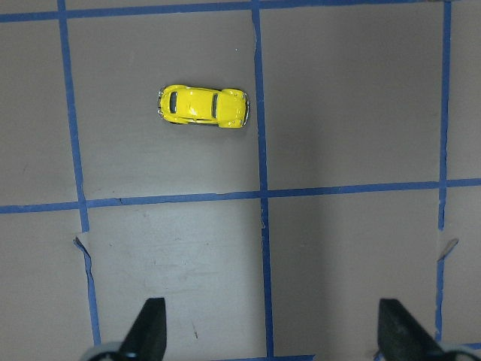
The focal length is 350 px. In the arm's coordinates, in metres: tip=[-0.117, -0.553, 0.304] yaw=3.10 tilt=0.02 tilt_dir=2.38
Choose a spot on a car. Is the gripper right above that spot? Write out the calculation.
Car: at (184, 104)
Going straight down, the gripper lands at: (248, 197)
Gap right in the image ~ -0.078 m
Gap up in the image ~ 0.120 m
Image right, in the arm's axes = (cos(yaw), sin(yaw)) = (cos(3.10), sin(3.10)) = (-0.999, 0.042)
Image up, in the arm's axes = (-sin(yaw), cos(yaw)) = (-0.042, -0.999)
Move = gap right * image right + gap up * image up = -0.078 * (-0.999, 0.042) + 0.120 * (-0.042, -0.999) = (0.073, -0.123) m
Target = tip + move = (-0.117, -0.553) + (0.073, -0.123) = (-0.044, -0.676) m
Distance to move = sqrt(0.073**2 + (-0.123)**2) = 0.143 m
Lined up (within 0.02 m)? 0.143 >= 0.02, so no
